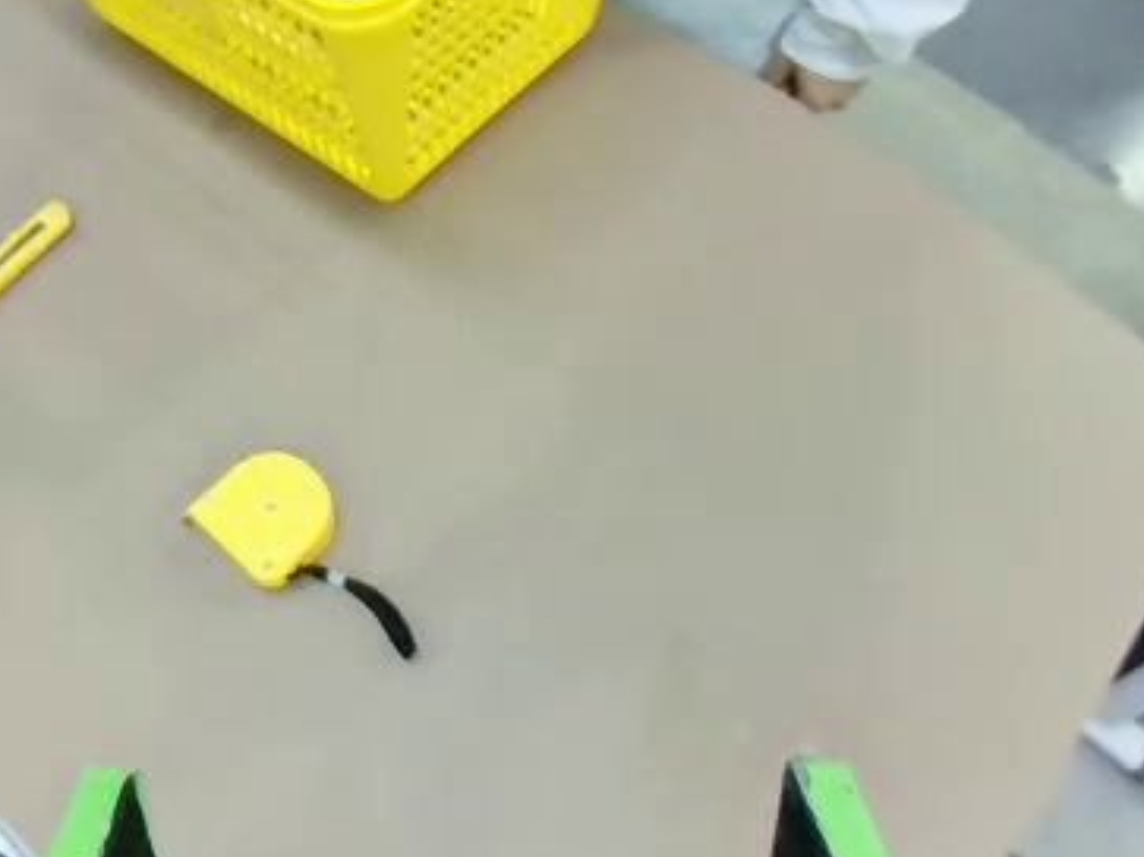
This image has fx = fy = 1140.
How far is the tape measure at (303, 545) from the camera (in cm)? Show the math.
Physical size ~ 12.7 cm
Edge pixels: (226, 469), (414, 656)
Size in the image = sqrt((414 - 226)**2 + (656 - 469)**2) = 265 px
Distance from the camera = focal length * physical size / size in the image = 1140 * 12.7 / 265 = 54.6 cm
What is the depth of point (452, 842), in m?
0.487
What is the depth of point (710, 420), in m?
0.570
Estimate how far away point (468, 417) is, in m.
0.577
